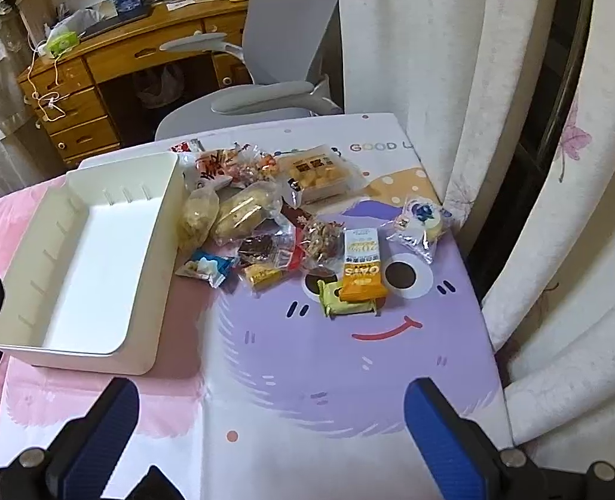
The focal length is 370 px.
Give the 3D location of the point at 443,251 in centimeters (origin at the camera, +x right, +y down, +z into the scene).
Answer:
(18.2, 0.0, 46.6)

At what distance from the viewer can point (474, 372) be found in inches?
14.40

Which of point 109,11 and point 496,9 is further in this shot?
point 109,11

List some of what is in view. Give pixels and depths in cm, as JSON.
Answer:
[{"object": "orange oat bar", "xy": [363, 266], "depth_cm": 41.7}]

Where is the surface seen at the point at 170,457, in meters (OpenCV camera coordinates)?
(-0.142, 0.219, 0.323)

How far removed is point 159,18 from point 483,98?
1296 millimetres

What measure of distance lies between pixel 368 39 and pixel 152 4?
128.8cm

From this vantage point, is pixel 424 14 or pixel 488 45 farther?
pixel 424 14

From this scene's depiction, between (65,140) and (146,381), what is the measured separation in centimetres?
146.2

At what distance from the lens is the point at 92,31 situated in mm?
1163

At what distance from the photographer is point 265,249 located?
1.485ft

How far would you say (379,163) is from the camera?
579mm

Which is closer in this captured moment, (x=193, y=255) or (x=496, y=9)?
(x=496, y=9)

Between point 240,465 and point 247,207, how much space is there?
12.45 inches

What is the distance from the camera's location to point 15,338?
38.2 centimetres

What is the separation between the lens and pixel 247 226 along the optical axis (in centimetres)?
47.8

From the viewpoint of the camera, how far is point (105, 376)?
379 mm

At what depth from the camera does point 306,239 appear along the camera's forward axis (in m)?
0.460
